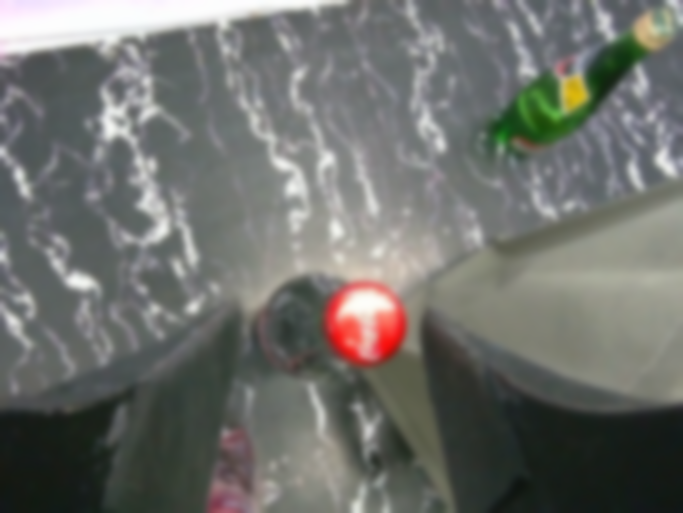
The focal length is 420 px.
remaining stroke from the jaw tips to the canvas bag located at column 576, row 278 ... 2.6 inches
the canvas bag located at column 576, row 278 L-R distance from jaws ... right 5.6 inches
